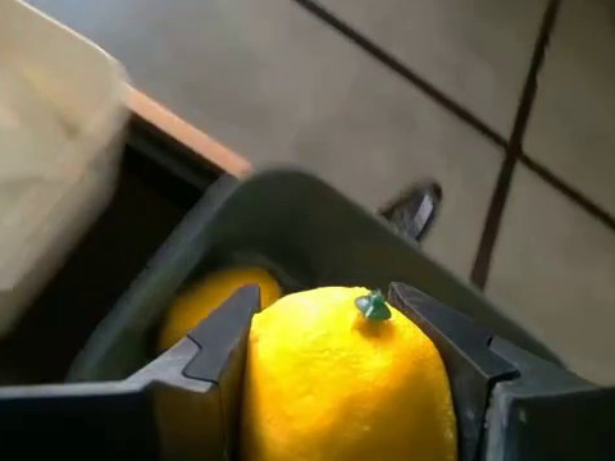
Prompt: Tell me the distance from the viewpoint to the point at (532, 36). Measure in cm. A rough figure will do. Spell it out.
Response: two hundred seven centimetres

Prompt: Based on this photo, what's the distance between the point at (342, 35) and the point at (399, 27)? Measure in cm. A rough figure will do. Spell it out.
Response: thirty centimetres

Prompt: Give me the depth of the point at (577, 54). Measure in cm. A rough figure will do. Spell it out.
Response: two hundred seventeen centimetres

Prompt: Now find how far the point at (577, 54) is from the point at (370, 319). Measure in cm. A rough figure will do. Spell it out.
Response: two hundred sixty-nine centimetres

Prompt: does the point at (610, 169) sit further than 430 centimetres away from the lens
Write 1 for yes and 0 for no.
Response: 0

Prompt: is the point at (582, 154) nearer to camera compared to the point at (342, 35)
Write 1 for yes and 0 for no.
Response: 0

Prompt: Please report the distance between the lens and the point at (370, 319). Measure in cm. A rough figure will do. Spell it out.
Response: eight centimetres

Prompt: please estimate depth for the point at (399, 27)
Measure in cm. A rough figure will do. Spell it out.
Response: one hundred sixty-nine centimetres

